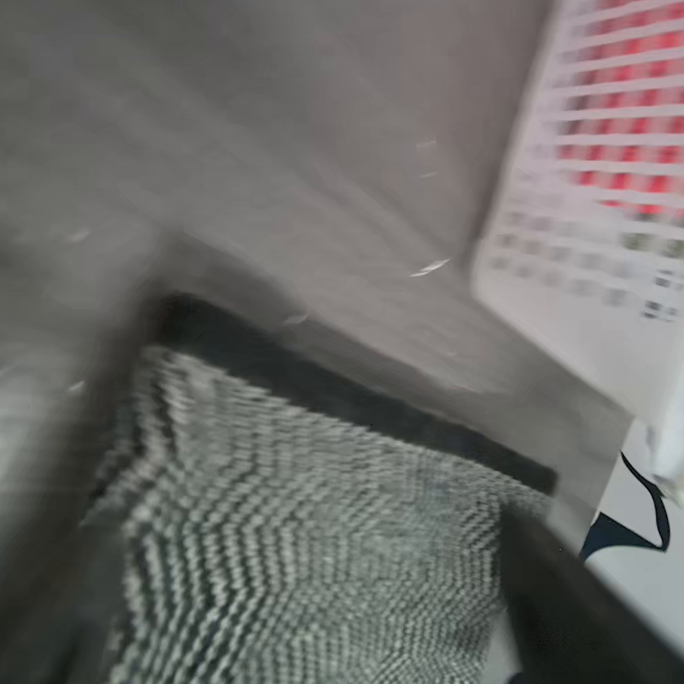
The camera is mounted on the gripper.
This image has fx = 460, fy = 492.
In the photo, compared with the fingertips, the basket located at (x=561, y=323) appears higher.
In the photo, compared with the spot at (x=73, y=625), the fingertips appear higher.
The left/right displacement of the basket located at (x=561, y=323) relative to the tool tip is 11.2 cm to the right.
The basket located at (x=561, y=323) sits 19.8 cm from the camera.
